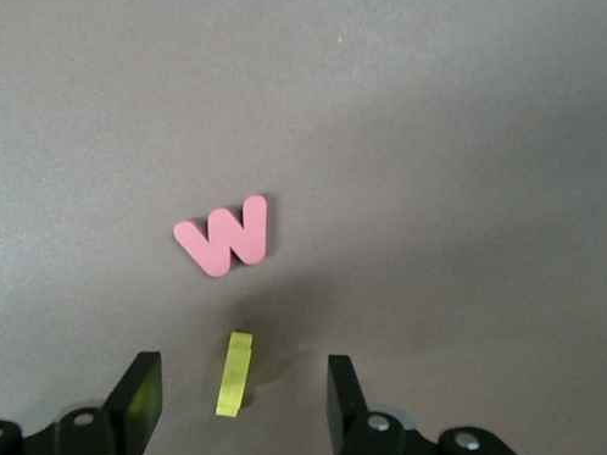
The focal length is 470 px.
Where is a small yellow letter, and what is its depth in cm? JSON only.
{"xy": [235, 373], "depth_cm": 17.0}
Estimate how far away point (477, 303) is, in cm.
18.5
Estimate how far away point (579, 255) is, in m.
0.184
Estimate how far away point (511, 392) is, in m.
0.189
